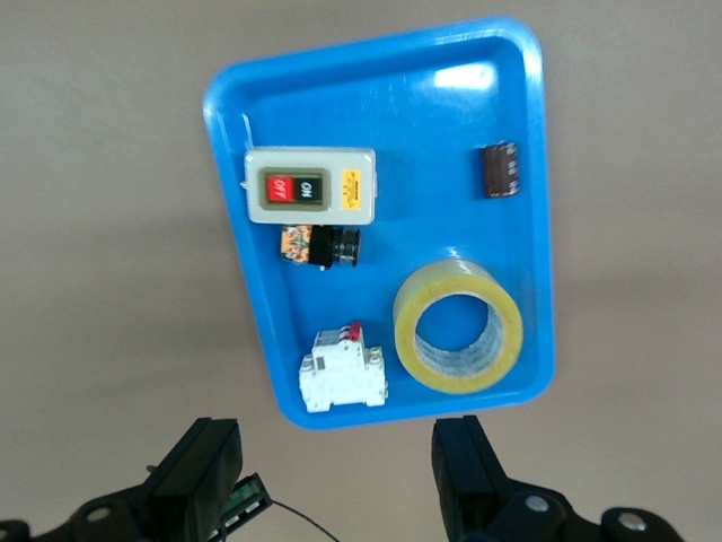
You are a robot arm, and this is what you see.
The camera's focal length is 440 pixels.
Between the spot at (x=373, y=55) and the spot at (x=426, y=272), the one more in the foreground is the spot at (x=373, y=55).
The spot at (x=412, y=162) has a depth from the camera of 37.8cm.
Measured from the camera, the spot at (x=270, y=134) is 37.3cm away.
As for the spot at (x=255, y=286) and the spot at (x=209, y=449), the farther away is the spot at (x=255, y=286).
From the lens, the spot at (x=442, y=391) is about 39.1cm away.
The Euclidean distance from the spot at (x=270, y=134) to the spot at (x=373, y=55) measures 10.8cm.
